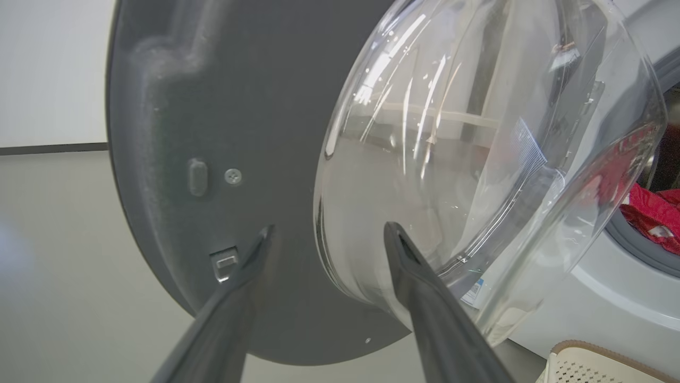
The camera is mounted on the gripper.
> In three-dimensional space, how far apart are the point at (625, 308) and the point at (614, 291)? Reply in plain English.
Just about 3.3 cm.
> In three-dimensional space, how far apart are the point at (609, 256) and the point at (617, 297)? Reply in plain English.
Just about 6.7 cm.
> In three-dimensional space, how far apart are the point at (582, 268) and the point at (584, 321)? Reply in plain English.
Just about 11.2 cm.
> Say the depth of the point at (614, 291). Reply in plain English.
About 36.6 cm.
